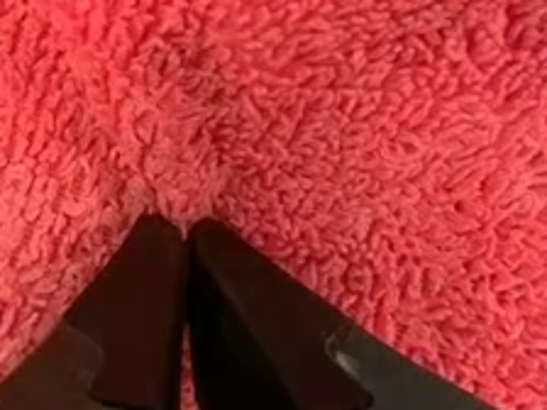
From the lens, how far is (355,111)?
105 millimetres

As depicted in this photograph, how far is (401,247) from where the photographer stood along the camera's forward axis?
0.355ft

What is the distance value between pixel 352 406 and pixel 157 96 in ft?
0.166

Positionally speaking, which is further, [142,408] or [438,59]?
[438,59]

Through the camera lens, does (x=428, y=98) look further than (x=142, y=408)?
Yes

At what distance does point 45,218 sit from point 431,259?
0.164 feet

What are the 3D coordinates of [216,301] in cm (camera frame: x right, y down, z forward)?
(-0.7, 1.0, 8.7)

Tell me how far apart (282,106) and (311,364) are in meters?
0.042

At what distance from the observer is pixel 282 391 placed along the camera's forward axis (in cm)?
6.8

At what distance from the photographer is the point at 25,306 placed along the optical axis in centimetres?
9.9

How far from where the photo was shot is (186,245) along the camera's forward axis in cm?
10.0

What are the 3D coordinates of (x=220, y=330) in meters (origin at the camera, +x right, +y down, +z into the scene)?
(-0.006, 0.013, 0.085)

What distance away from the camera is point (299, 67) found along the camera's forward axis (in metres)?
0.103

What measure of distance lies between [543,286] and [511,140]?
1.9cm

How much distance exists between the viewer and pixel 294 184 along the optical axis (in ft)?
0.347

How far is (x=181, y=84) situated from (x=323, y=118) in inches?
0.74

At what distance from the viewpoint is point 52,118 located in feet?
0.324

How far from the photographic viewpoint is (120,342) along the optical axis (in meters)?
0.071

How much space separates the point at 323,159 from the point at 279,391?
44mm

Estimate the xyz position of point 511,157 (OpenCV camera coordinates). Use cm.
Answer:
(2.9, -0.6, 10.9)
